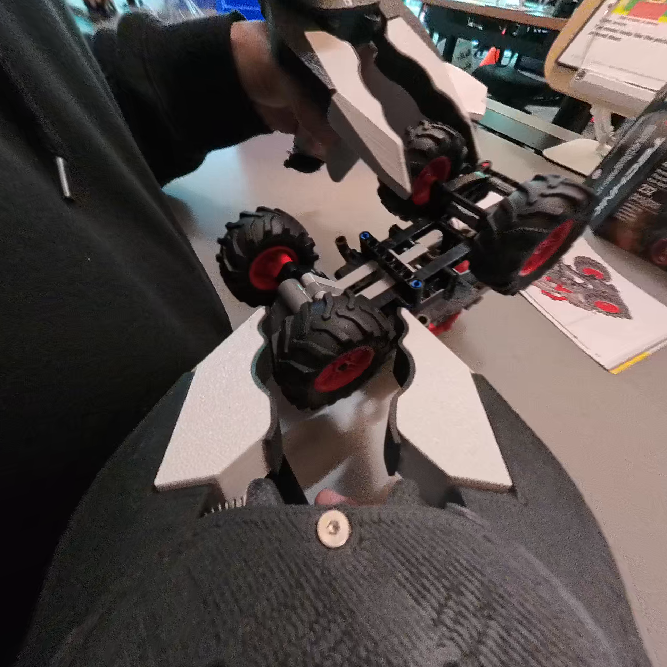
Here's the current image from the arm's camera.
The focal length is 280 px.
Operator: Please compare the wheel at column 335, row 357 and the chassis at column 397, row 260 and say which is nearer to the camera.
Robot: the wheel
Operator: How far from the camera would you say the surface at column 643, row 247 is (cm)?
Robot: 30.8 cm
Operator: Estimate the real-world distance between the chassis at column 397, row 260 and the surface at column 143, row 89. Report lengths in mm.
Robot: 244 mm
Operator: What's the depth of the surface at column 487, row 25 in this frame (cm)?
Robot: 154.8 cm
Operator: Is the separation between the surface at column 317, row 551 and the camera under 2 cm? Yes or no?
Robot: no
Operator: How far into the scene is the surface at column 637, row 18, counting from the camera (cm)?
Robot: 33.8 cm
